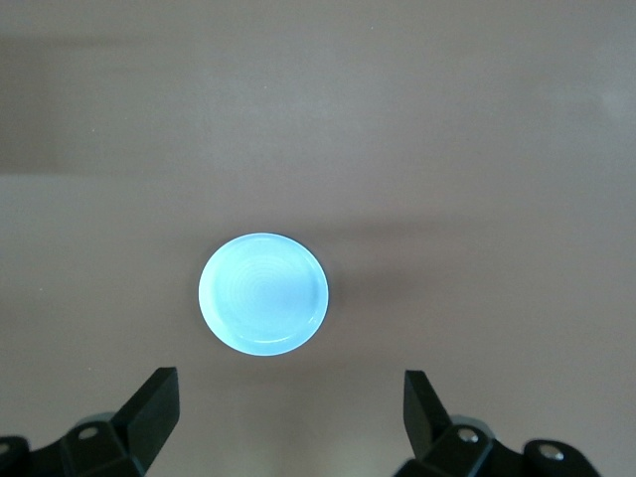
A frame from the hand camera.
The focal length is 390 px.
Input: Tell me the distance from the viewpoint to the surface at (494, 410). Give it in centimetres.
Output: 61.4 cm
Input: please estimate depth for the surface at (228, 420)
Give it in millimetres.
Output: 603 mm
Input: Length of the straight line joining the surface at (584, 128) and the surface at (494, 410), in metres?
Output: 0.449 m
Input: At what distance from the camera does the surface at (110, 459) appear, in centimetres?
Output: 9.9 cm
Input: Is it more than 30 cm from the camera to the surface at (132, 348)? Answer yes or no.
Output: yes
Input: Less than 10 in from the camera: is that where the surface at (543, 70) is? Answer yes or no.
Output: no
